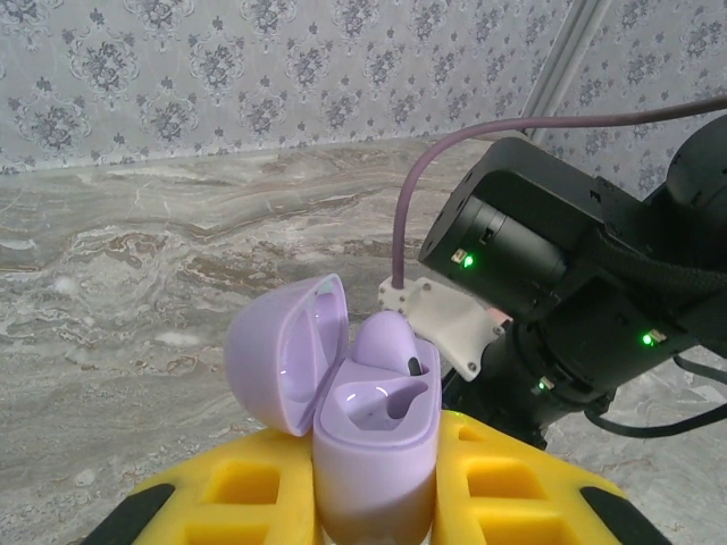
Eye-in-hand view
Question: If I'm looking through this camera, how far away is the spot at [340, 496]? Use cm. Reply in plain English.
Answer: The estimated depth of the spot at [340, 496] from the camera is 6.6 cm.

Question: Give me the direct distance from the spot at [340, 496] to the lilac charging case @ [375, 449]. Use cm. Reply in plain English.
Answer: A straight line from the spot at [340, 496] to the lilac charging case @ [375, 449] would be 1.0 cm long.

Question: How far off is the spot at [408, 472] from the spot at [72, 437]? Use cm. Reply in plain English.
Answer: Straight-line distance, the spot at [72, 437] to the spot at [408, 472]: 31.1 cm.

Question: the depth at the lilac charging case @ [375, 449]? Use cm. Reply in plain English.
Answer: Seen from the camera, the lilac charging case @ [375, 449] lies at a depth of 6.3 cm.

Question: Could you tell me how far apart the spot at [289, 408] and the spot at [679, 160] really are? Use cm. Reply in plain English.
Answer: The direct distance between the spot at [289, 408] and the spot at [679, 160] works out to 20.1 cm.

Question: 4.2 cm: is the spot at [289, 408] farther than that from the camera? Answer yes or no.
Answer: yes

Question: Could you estimate how far the spot at [529, 383] is from the camera? Use cm. Reply in plain English.
Answer: The spot at [529, 383] lies at roughly 22.9 cm from the camera.

